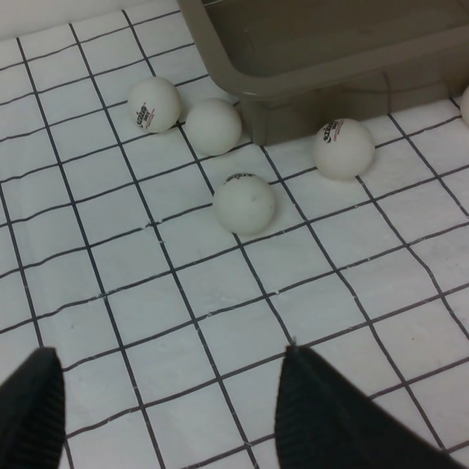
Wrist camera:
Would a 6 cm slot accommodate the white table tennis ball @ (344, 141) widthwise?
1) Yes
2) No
1
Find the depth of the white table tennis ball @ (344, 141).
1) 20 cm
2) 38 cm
2
